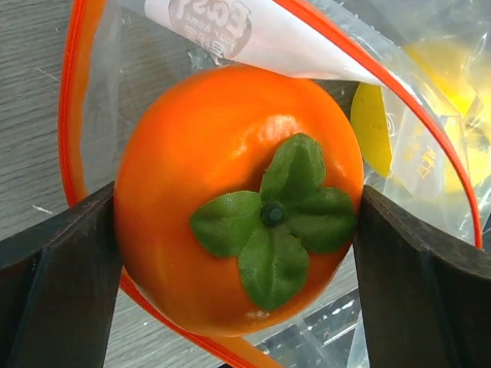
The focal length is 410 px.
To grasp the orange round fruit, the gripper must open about 7.1 centimeters.
